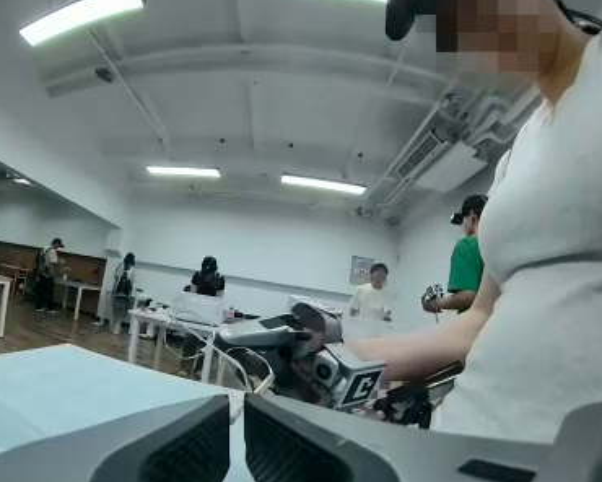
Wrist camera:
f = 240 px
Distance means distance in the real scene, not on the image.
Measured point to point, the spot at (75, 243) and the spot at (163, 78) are 3.80 metres apart.
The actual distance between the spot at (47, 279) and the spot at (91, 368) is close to 5.02 metres.
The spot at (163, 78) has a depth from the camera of 2.41 metres.
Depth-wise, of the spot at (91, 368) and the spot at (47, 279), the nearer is the spot at (91, 368).
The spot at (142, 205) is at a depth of 4.53 metres.
